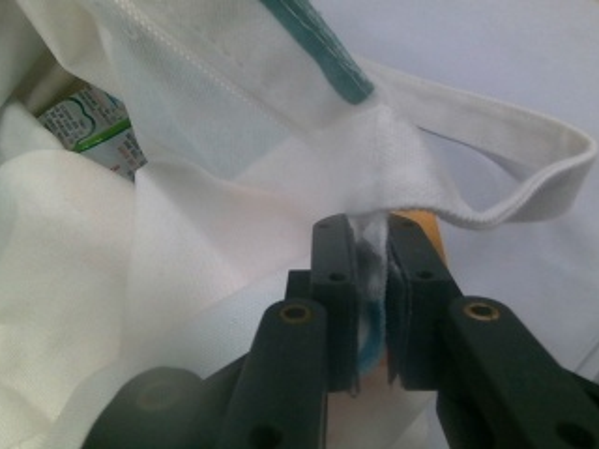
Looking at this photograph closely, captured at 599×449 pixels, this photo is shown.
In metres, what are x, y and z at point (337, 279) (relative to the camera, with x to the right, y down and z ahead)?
(0.008, 0.011, 0.078)

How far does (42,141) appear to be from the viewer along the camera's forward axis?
0.200m

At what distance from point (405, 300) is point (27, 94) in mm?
237

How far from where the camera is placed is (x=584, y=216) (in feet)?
0.544

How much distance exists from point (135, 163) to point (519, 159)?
6.99 inches

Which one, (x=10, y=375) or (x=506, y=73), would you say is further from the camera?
(x=506, y=73)

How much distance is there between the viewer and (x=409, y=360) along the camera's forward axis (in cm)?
7.6

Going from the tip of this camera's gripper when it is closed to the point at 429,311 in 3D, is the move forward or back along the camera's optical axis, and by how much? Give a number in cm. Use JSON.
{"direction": "back", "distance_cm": 3.7}

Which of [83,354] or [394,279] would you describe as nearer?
[394,279]

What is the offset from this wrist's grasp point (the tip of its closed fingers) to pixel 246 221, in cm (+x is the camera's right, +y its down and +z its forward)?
(-3.8, -0.8, 5.5)

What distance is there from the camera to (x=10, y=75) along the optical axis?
0.215 meters

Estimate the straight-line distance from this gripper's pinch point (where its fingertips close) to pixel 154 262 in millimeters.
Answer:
92

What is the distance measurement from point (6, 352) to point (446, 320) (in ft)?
0.556

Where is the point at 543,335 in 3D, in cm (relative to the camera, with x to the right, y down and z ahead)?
(9.2, 4.2, 14.7)

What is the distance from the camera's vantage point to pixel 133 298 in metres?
0.160

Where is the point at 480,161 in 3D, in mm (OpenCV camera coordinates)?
(86, -30, 188)

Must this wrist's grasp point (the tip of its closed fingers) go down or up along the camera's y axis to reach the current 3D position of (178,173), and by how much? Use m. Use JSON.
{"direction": "up", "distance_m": 0.029}

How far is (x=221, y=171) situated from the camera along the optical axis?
0.169 metres

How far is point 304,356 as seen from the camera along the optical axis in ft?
0.193

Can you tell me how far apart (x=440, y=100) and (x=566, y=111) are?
64 millimetres

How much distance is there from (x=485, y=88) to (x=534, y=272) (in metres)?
0.104

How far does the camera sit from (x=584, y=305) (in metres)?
0.149

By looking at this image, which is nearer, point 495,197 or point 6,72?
point 495,197

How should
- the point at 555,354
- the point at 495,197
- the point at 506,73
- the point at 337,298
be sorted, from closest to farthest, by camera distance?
the point at 337,298, the point at 555,354, the point at 495,197, the point at 506,73

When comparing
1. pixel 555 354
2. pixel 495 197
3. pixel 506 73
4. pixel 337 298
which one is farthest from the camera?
pixel 506 73

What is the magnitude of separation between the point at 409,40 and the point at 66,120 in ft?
0.642

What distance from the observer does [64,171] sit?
0.182 metres
